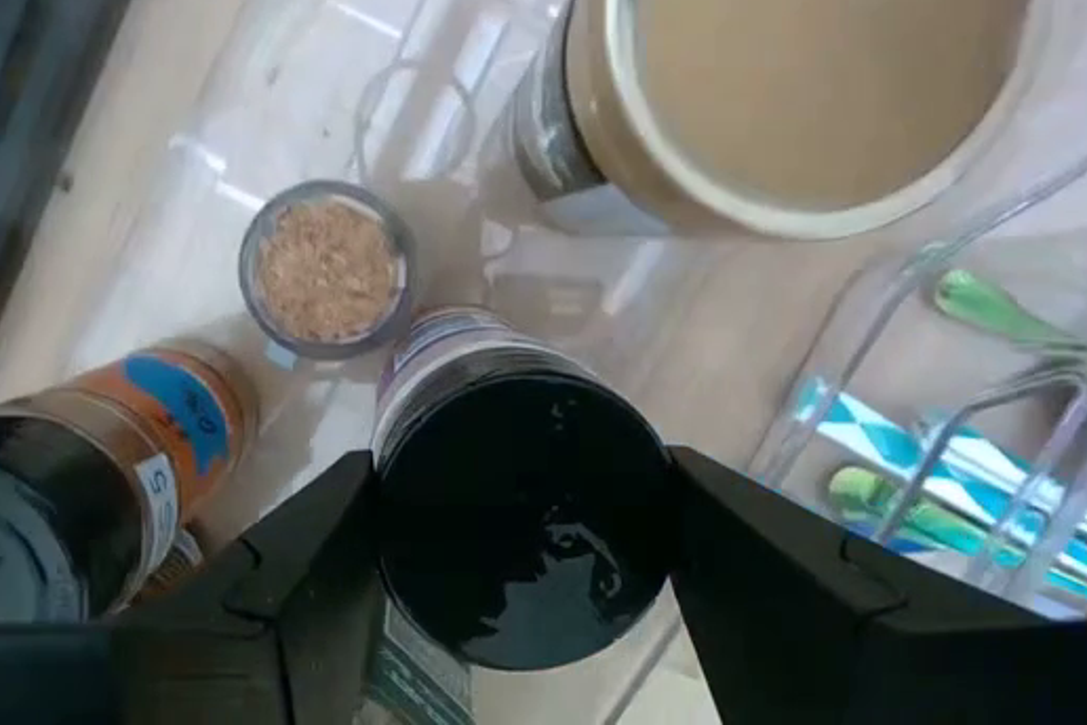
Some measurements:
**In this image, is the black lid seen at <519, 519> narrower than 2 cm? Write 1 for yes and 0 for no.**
0

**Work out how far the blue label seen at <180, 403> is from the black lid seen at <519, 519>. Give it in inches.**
~3.8 in

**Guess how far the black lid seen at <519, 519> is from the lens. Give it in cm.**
~9.0 cm

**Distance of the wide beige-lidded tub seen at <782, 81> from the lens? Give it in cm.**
~8.8 cm

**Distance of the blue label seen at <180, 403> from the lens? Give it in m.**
~0.157 m

